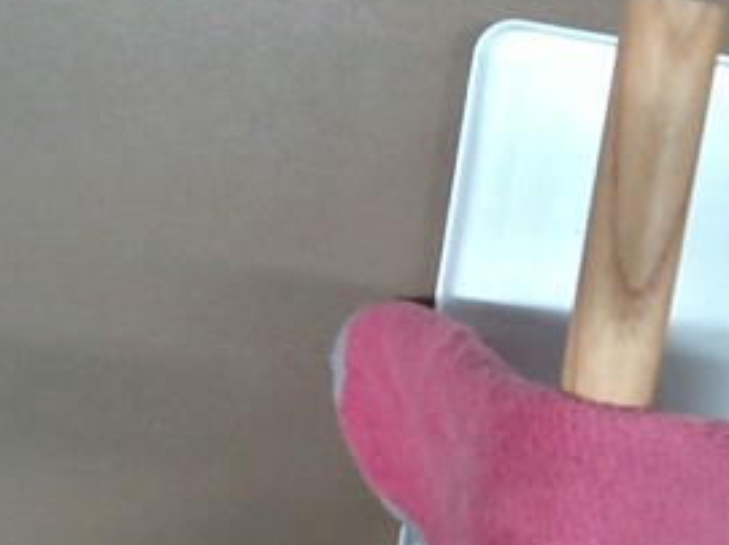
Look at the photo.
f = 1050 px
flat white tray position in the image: column 527, row 138
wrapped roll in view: No
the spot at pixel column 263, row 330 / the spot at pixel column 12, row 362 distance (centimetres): 7.2
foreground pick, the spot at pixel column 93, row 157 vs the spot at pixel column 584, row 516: spot at pixel column 584, row 516
